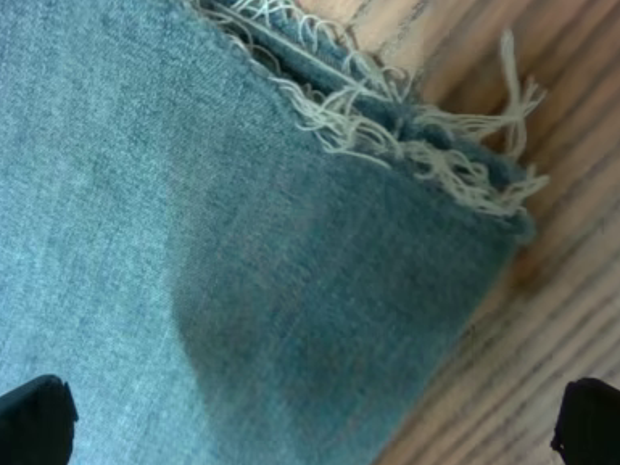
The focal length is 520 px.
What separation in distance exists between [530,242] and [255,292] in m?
0.066

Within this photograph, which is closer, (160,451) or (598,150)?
(598,150)

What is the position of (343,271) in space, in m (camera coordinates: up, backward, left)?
(-0.009, -0.124, -0.008)

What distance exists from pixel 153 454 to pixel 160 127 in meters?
0.101

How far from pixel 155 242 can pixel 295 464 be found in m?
0.074

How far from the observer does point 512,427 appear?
0.130 metres

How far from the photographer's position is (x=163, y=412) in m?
0.155

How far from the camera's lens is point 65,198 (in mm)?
140

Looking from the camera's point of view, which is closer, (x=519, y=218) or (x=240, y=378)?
(x=519, y=218)

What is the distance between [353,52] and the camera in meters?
0.111

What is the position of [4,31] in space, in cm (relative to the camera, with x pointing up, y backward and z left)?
(5.0, -12.8, 7.6)

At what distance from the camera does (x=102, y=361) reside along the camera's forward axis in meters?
0.153

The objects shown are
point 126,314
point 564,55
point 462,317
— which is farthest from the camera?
point 126,314

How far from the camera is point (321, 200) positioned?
120 mm

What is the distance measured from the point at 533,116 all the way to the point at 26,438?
10.9 centimetres

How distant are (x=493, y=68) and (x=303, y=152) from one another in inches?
1.73

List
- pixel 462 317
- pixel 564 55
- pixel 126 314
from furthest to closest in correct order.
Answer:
pixel 126 314 → pixel 462 317 → pixel 564 55

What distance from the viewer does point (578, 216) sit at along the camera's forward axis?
0.111 metres

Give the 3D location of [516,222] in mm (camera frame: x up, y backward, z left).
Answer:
(2, -112, -45)

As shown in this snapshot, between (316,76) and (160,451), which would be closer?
(316,76)

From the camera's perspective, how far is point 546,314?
119mm

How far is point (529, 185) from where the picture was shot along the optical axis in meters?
0.110

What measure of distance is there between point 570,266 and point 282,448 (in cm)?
9.1
